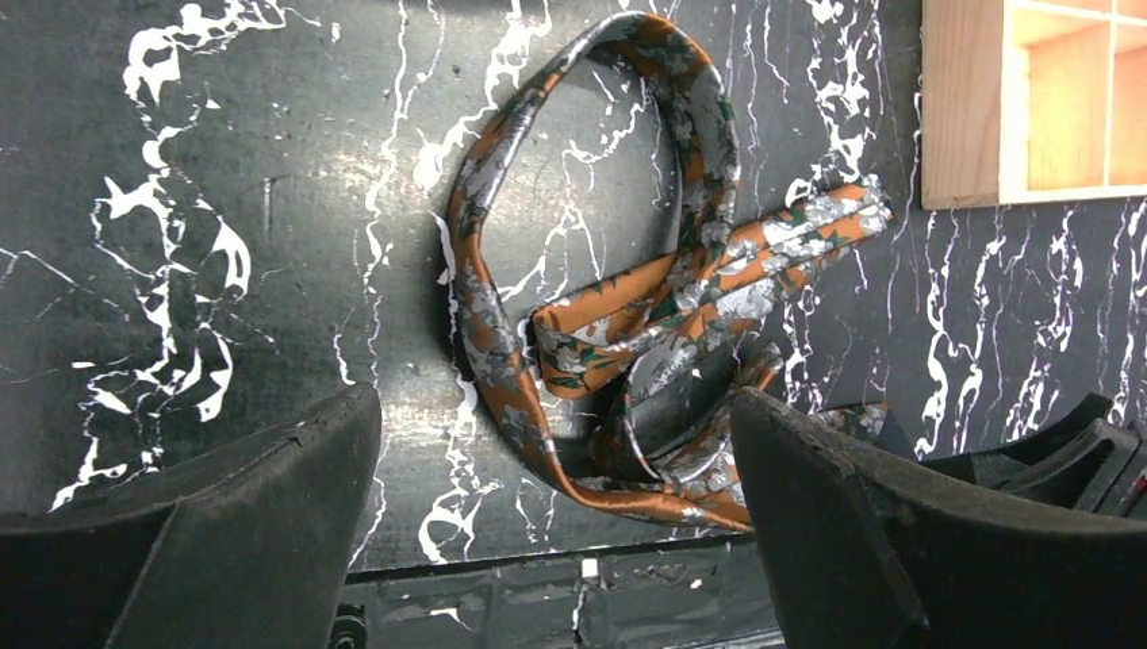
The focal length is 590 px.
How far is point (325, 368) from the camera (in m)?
0.25
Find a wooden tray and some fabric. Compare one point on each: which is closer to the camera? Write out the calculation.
Wooden tray: pixel (1034, 127), depth ≈ 41.7 cm
Fabric: pixel (663, 318), depth ≈ 26.3 cm
Compare the depths: 26.3 < 41.7
Closer to the camera: fabric
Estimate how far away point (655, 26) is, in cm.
25.6
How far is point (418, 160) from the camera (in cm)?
25.6
